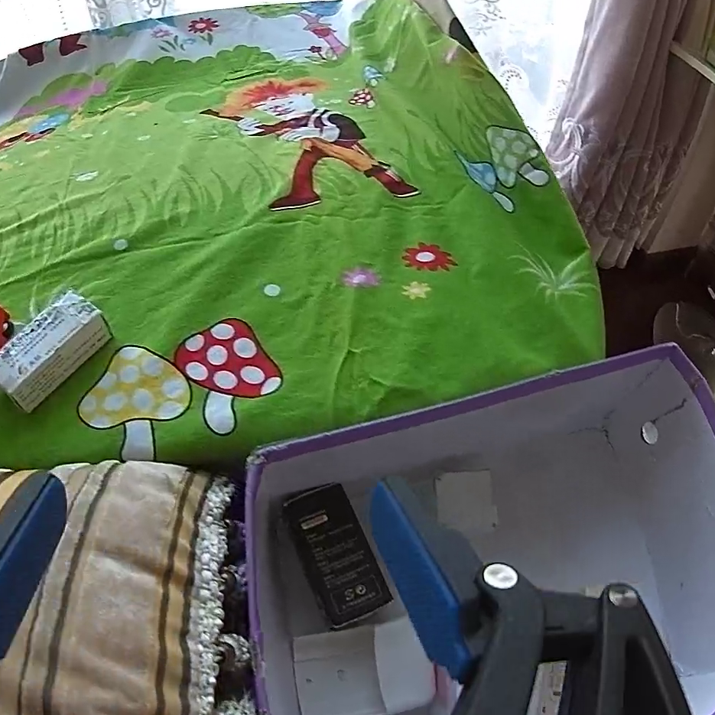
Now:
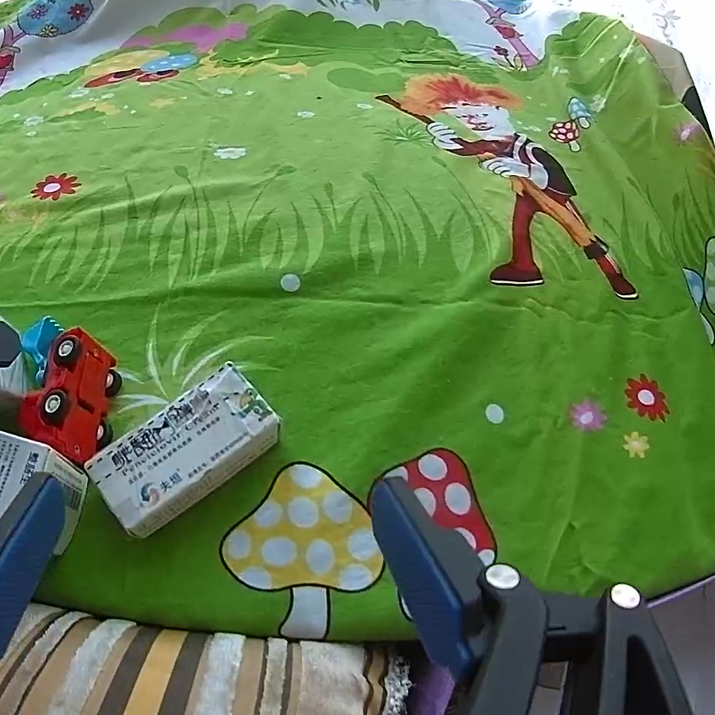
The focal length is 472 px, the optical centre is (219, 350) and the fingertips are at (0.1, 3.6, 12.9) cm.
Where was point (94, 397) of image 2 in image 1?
out of view
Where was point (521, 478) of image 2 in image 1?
[298, 327]
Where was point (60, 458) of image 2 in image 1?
out of view
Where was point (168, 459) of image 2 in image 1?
[33, 348]
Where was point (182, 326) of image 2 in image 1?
[52, 286]
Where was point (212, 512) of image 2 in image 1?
[72, 389]
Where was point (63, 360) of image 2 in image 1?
out of view
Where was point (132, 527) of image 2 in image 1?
[17, 399]
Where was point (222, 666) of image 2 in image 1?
[64, 472]
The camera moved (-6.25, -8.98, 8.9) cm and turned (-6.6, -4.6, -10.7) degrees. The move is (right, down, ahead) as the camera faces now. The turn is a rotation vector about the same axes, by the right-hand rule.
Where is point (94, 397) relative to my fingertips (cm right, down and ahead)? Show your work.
In image 1: out of view, so can't triangulate
Depth by eye ≈ 20.3 cm
Right of the camera = (x − centre x) × depth / focal length = (94 − 219) × 20.3 / 472 = -5.4 cm
Down from the camera = (y − centre y) × depth / focal length = (397 − 350) × 20.3 / 472 = 2.0 cm
Offset = (right, down, depth) − fingertips = (-5.4, 2.0, 20.3) − (0.1, 3.6, 12.9) = (-5.5, -1.6, 7.4) cm
Is that point where the fingertips would close? no
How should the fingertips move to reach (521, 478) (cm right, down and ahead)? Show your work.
In image 1: (298, 327)
Lens distortion: too large to triangulate
Depth by eye ≈ 17.2 cm
Right of the camera ≈ 13.4 cm
Down from the camera ≈ 5.6 cm
Offset = (right, down, depth) − fingertips = (13.4, 5.6, 17.2) − (0.1, 3.6, 12.9) = (13.3, 2.0, 4.3) cm
Is that point where the fingertips would close? no
